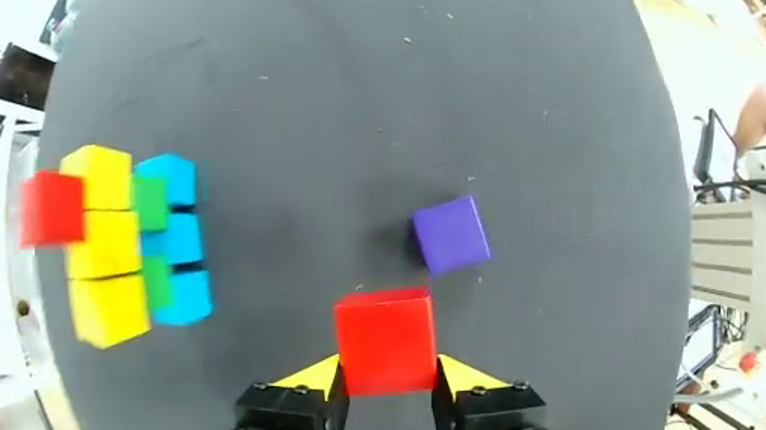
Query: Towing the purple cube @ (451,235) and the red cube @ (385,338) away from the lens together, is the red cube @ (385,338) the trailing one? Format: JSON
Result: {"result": "yes"}
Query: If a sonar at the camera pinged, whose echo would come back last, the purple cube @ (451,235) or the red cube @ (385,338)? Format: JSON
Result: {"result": "the purple cube"}
